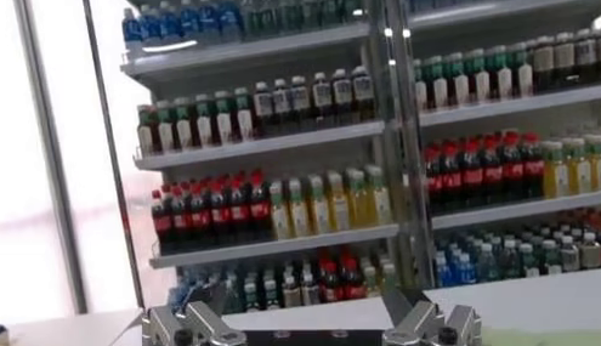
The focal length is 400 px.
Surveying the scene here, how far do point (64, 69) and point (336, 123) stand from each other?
1.53 m

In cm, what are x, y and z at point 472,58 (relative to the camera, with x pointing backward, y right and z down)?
(-145.3, 59.9, -39.5)

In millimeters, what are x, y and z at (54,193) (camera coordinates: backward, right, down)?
(-2033, -1305, 108)

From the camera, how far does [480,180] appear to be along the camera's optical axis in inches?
56.23

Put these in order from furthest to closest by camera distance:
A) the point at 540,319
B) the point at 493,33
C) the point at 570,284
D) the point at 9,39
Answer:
the point at 9,39 → the point at 493,33 → the point at 570,284 → the point at 540,319

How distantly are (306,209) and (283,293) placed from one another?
315 mm

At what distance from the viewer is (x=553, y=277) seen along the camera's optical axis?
0.59m

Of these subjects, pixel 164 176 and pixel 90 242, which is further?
pixel 90 242

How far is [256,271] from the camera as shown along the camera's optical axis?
1580 mm

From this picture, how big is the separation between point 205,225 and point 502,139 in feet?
3.72

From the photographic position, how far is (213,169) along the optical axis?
5.626ft

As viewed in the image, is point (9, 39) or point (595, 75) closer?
point (595, 75)

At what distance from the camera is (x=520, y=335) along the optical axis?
0.45 meters

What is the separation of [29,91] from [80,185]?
540mm

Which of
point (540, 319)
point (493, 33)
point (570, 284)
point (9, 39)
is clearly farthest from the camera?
point (9, 39)

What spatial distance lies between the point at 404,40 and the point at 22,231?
6.903ft

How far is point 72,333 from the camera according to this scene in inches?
23.88

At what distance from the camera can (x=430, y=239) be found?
1.31 meters

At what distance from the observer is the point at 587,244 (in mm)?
1409

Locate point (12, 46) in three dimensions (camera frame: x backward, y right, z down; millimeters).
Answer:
(-2001, -1481, -649)

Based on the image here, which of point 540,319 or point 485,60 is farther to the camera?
point 485,60

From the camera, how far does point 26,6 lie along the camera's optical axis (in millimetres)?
1984

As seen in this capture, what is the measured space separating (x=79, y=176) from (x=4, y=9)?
0.92 metres
